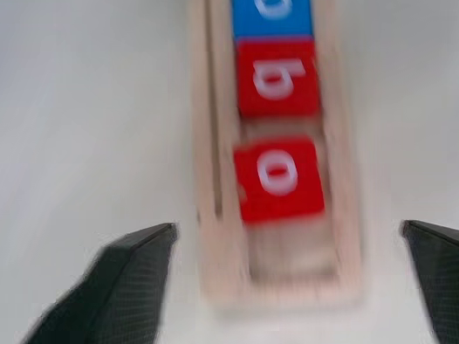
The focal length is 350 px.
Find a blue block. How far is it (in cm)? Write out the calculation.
Position in the image: (258, 15)
Endpoints: (233, 17), (311, 17)
Apparent span = 311 - 233 = 78 px
Real span ≈ 3.4 cm
Depth = focal length · real span / apparent span = 350 · 3.4 / 78 = 15.3 cm
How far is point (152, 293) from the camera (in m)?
0.08
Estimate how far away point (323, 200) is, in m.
0.14
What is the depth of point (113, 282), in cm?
6.5
